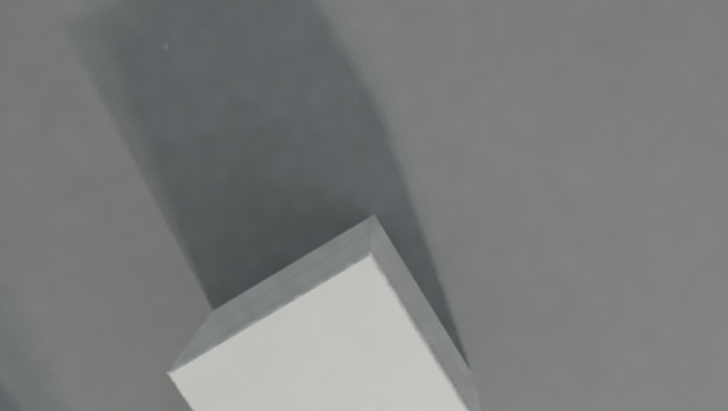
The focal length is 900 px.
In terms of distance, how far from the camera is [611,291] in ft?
0.796

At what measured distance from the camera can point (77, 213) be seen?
244 mm

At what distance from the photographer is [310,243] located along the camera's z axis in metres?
0.243

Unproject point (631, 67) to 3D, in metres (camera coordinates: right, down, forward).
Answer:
(0.070, -0.036, 0.234)

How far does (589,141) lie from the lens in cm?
23.7

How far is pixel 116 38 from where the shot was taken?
0.236 m

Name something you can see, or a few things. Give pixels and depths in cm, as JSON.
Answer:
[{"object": "cube", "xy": [333, 388], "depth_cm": 19.4}]

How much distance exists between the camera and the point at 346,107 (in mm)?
237

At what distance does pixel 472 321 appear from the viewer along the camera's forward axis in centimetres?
24.5

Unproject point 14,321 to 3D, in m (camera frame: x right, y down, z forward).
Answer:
(-0.097, 0.032, 0.249)

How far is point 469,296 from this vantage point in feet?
0.800
